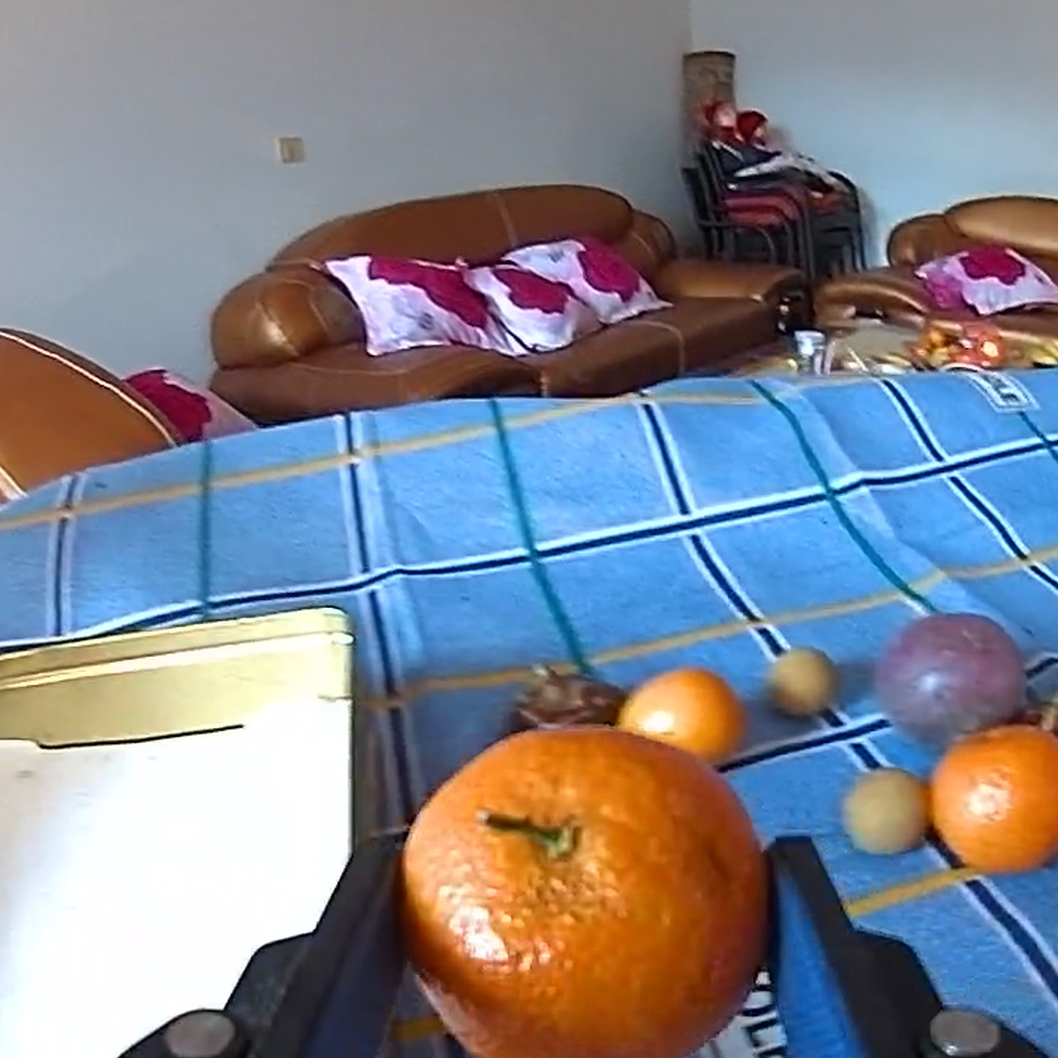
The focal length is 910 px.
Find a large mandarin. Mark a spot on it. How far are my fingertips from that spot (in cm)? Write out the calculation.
Where the fingertips would meet: pixel (581, 867), depth ≈ 13.1 cm
Large mandarin: pixel (586, 902), depth ≈ 9.7 cm
Ahead = object depth - fingertip depth = 9.7 - 13.1 = -3.4 cm
Right of the fingertips ≈ 0.1 cm
Down from the fingertips ≈ -0.5 cm
Straight-line distance = √(ahead² + right² + down²) = √((-3.4)² + 0.1² + (-0.5)²) = 3.4 cm
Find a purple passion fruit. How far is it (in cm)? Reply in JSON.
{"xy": [950, 679], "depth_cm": 27.9}
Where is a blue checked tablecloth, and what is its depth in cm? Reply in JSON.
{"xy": [981, 520], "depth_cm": 43.8}
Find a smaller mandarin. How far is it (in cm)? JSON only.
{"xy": [1005, 798], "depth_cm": 23.4}
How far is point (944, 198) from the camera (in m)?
3.632
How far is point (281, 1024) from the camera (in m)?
0.077
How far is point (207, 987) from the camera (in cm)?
22.4
